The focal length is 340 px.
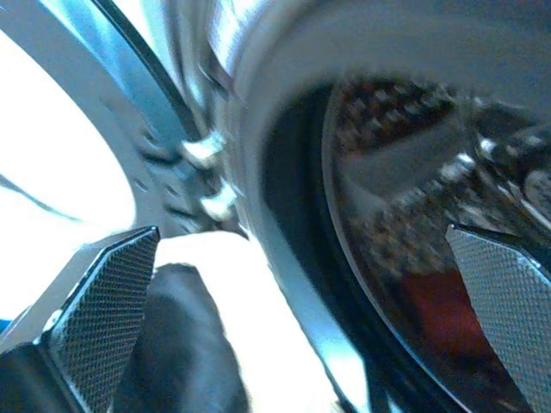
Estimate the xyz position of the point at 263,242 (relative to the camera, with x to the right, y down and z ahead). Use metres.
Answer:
(-0.008, 0.033, 0.307)

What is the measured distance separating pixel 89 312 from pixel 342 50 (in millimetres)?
108

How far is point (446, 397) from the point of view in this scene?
28.5cm

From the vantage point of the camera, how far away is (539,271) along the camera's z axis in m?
0.066

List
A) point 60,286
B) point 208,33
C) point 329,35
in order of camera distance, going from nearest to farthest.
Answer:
point 60,286, point 329,35, point 208,33

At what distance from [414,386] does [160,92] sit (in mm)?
327

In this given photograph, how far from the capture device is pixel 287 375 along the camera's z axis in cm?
27.2

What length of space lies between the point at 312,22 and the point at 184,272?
269 mm

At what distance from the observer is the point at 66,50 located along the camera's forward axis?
225 millimetres

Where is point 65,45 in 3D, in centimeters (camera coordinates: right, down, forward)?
(-13.8, -10.7, 22.2)

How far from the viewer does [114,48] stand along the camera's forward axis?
227 mm

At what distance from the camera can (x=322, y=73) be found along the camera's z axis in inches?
5.17

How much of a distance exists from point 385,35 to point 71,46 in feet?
0.703

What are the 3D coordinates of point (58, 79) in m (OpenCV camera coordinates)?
(-0.158, -0.093, 0.246)

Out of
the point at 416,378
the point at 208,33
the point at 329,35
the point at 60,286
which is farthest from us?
the point at 416,378

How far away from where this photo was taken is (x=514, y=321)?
7.4 centimetres

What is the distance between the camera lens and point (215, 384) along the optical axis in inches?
9.88

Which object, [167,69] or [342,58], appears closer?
[342,58]

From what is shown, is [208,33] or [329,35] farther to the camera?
[208,33]

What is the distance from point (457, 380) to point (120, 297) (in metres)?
0.314

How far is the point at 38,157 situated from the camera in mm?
287

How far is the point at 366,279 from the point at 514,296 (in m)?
0.280
